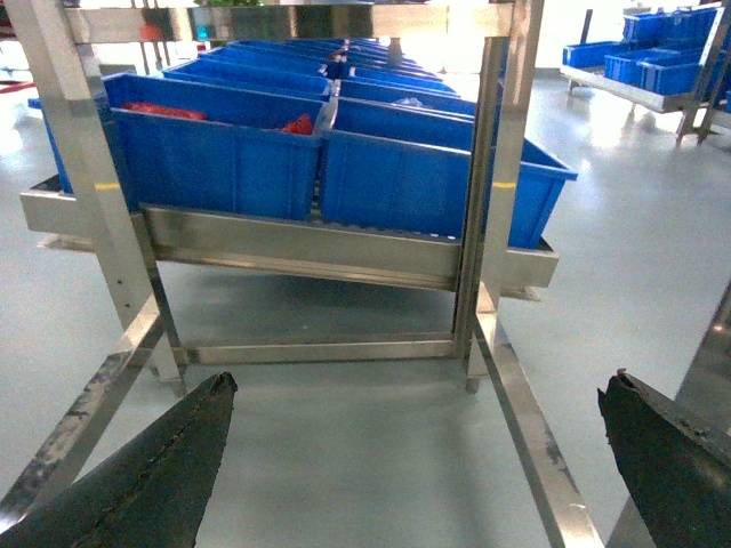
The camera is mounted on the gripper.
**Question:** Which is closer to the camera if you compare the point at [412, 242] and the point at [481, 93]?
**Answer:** The point at [481, 93]

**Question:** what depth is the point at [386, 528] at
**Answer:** 66.3 cm

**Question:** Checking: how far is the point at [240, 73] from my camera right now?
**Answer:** 139.3 cm

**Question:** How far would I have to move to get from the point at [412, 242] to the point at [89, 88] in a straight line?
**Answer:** 54.3 cm

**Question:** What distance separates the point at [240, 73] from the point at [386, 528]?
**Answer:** 131.0 cm

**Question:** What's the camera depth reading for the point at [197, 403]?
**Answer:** 8.8 cm

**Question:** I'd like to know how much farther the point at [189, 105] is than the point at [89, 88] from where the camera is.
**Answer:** 46.7 cm

